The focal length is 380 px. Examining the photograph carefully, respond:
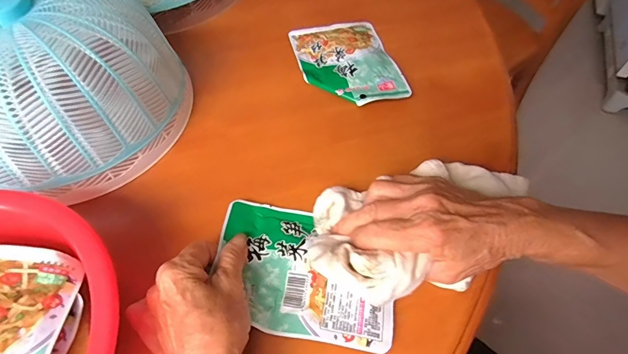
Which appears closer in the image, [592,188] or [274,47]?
[274,47]

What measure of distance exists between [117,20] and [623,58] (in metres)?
1.587

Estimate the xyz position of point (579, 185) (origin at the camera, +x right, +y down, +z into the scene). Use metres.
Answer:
(0.994, 0.033, 1.414)

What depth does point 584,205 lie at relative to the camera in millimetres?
1419

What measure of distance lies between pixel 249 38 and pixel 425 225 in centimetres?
34.9

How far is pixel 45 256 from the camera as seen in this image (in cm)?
26.4

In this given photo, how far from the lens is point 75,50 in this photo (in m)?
0.320

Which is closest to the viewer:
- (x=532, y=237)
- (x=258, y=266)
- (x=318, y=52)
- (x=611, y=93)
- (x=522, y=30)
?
(x=532, y=237)

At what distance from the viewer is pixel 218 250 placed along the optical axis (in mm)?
308

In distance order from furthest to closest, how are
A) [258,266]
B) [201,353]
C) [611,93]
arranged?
[611,93] → [258,266] → [201,353]

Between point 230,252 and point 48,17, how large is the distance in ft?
0.812

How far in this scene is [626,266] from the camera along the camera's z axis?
27.3 centimetres

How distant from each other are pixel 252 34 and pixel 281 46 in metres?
0.048

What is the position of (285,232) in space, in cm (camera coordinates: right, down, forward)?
(-2.5, 5.0, 33.4)

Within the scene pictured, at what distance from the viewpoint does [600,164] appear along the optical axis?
137.2 cm

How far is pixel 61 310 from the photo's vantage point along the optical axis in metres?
0.251

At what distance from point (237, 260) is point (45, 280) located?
0.129m

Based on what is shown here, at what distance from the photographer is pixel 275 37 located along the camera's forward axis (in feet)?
1.598

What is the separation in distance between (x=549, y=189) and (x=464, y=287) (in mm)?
1392

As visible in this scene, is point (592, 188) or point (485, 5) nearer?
point (485, 5)

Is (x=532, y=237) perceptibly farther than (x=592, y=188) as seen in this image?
No

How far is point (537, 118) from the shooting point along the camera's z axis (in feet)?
4.718

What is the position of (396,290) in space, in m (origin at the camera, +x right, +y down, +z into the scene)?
(0.060, 0.083, 0.275)
